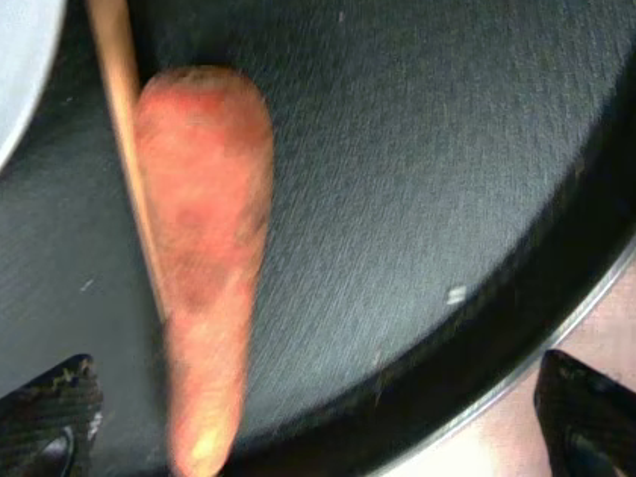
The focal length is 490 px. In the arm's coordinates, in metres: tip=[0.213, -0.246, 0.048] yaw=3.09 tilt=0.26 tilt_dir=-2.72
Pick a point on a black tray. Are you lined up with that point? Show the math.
Black tray: at (494, 70)
Spot straight below the gripper: (273, 251)
Offset right in the image ≈ 0.067 m
Offset up in the image ≈ 0.053 m
Image right, in the arm's axes = (cos(yaw), sin(yaw)) = (cos(3.09), sin(3.09)) = (-0.999, 0.052)
Image up, in the arm's axes = (-sin(yaw), cos(yaw)) = (-0.052, -0.999)
Move = offset right × image right + offset up × image up = 0.067 × (-0.999, 0.052) + 0.053 × (-0.052, -0.999) = (-0.070, -0.049) m
Target = tip + move = (0.213, -0.246) + (-0.070, -0.049) = (0.143, -0.295) m
Length of the move = √((-0.070)² + (-0.049)²) = 0.085 m
Lined up (within 0.02 m)? 0.085 ≥ 0.02, so no
